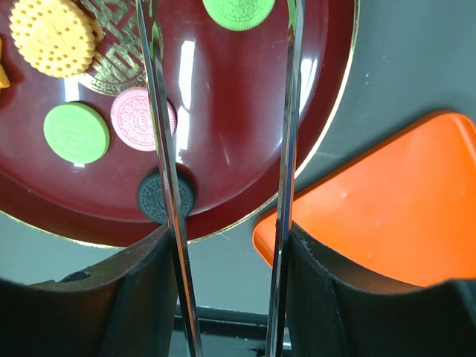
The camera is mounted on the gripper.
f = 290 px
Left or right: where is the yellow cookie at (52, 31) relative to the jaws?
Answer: Left
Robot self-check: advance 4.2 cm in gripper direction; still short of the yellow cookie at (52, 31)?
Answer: Yes
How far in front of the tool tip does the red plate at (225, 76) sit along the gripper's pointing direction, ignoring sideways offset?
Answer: 10.0 cm
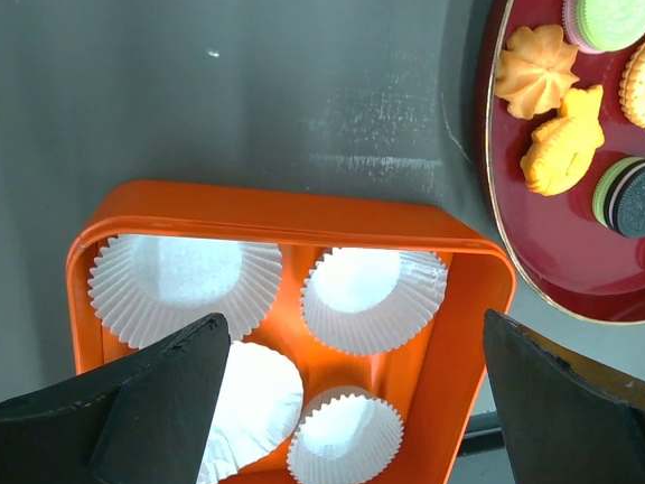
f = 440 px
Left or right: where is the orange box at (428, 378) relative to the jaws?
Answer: Right
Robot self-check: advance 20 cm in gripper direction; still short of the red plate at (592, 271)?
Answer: No
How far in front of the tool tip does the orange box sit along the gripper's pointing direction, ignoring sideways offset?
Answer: 4.1 cm
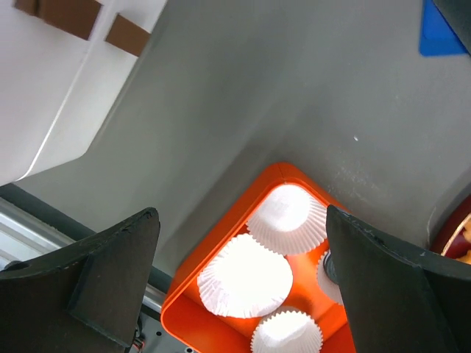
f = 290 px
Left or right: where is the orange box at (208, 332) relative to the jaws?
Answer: Left
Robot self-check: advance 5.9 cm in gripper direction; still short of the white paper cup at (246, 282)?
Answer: No
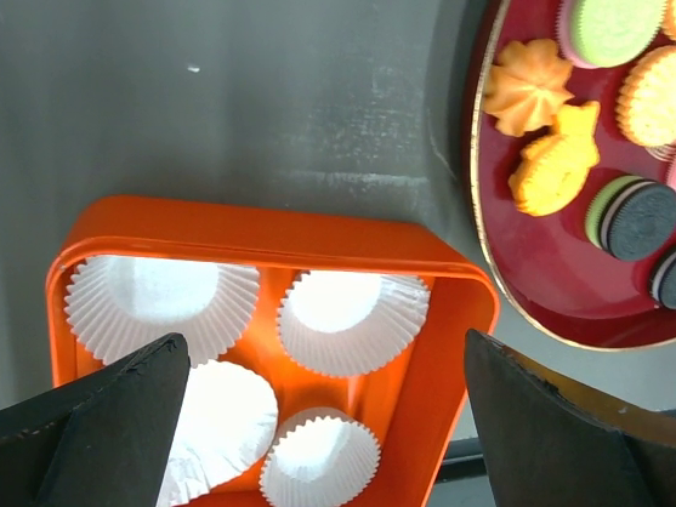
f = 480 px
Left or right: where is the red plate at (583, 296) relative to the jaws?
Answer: Right
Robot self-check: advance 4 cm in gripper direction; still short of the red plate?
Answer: Yes
